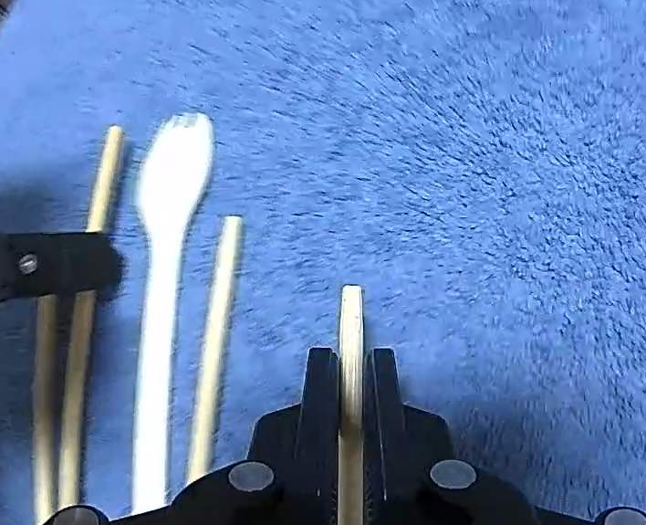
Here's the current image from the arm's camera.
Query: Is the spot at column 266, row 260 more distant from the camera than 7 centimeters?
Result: Yes
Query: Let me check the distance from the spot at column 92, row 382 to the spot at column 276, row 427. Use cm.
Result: 10.5 centimeters
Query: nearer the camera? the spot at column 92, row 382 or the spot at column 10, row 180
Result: It's the spot at column 92, row 382.
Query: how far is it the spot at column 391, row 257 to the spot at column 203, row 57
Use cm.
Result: ~11.4 centimeters
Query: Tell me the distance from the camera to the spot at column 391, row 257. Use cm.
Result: About 15.6 centimeters.
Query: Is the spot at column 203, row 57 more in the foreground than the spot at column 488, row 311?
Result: No
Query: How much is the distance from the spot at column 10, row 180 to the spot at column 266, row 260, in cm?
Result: About 14.1 centimeters.
